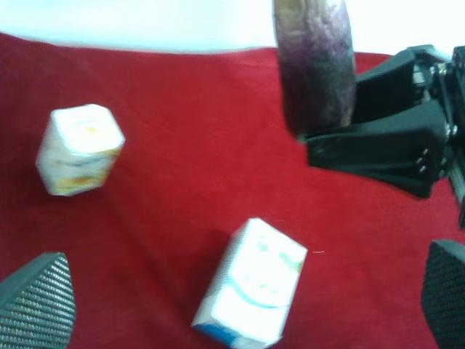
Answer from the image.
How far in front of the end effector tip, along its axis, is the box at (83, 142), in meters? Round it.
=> The box at (83, 142): 0.25 meters.
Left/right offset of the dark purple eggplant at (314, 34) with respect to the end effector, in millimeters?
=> 35 millimeters to the right or so.
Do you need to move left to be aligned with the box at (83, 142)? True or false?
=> true
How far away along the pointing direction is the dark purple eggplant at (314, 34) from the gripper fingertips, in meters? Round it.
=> Roughly 0.12 meters.
